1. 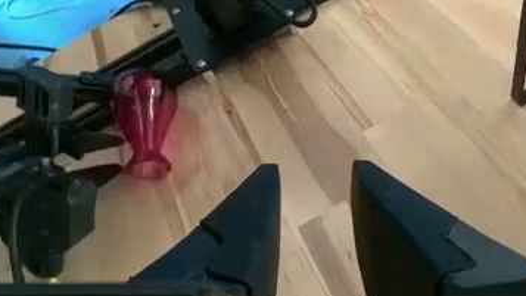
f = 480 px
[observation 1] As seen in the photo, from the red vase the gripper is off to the right.
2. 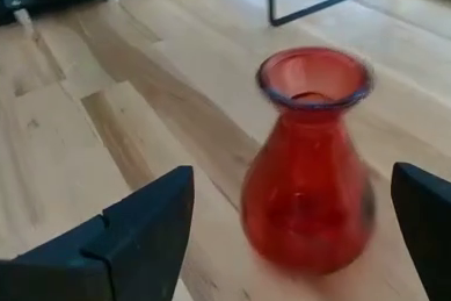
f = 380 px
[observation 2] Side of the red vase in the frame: right.
